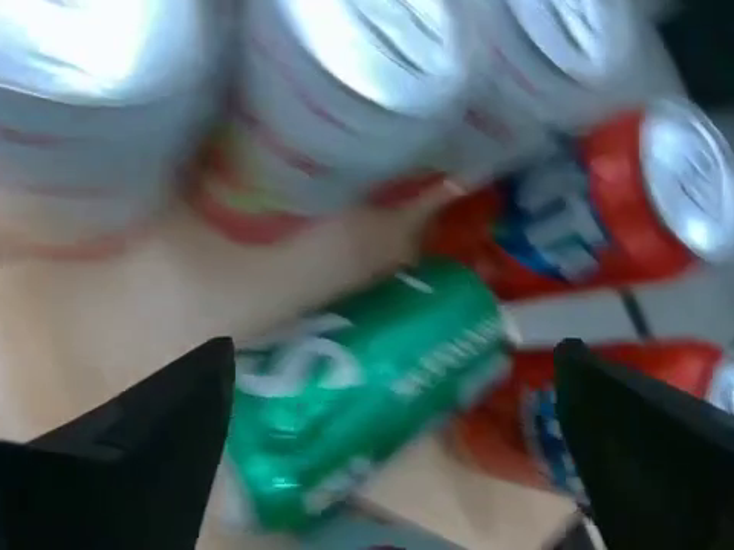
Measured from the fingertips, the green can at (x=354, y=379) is 5.5 centimeters away.
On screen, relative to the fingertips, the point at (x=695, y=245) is higher.
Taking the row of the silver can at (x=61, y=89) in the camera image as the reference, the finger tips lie below it.
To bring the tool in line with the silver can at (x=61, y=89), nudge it left.
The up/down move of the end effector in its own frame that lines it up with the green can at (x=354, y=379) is 3.2 centimeters down.
